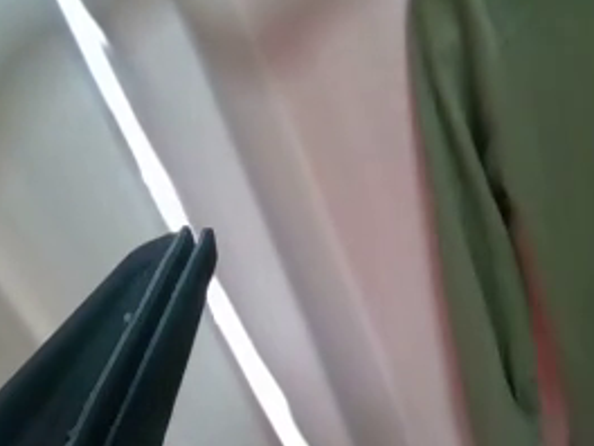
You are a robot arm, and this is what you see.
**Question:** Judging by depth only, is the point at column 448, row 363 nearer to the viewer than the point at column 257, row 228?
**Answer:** no

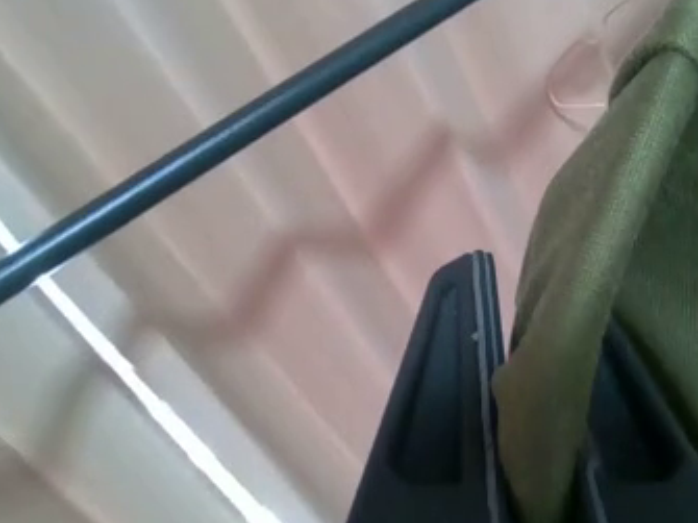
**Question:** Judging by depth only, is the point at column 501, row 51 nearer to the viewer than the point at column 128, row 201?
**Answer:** no

